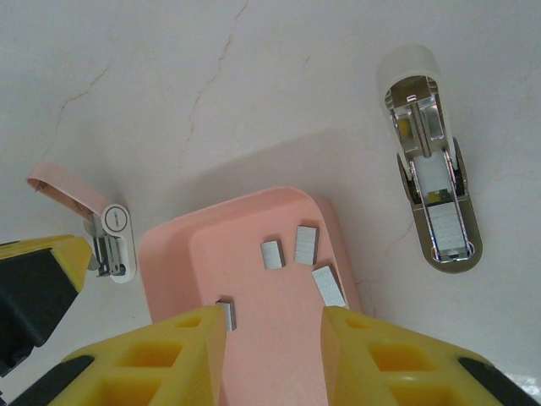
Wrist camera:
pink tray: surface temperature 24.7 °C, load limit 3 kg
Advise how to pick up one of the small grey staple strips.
Grip it gently across its narrow sides so the strip doesn't snap apart.
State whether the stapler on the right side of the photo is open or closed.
open
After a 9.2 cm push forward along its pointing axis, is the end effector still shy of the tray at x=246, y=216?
Yes.
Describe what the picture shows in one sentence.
A yellow gripper is over a pink tray holding small grey staple strips, with an open stapler to the right and a small pink and white device to the left on a pale marbled surface.
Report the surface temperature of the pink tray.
24.7 °C
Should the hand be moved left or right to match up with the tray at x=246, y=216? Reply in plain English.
Left, that's it.
